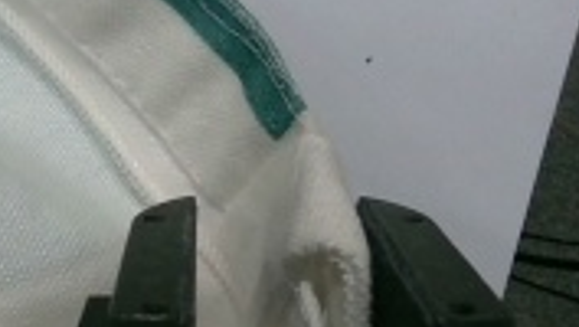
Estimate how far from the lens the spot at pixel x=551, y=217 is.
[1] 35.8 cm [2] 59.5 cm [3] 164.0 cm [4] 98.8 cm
[4] 98.8 cm
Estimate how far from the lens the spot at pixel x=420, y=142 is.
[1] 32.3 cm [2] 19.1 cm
[2] 19.1 cm
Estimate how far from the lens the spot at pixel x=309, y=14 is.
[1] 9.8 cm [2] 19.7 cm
[2] 19.7 cm
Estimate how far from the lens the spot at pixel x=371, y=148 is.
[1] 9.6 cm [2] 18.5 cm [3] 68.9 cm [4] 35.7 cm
[2] 18.5 cm
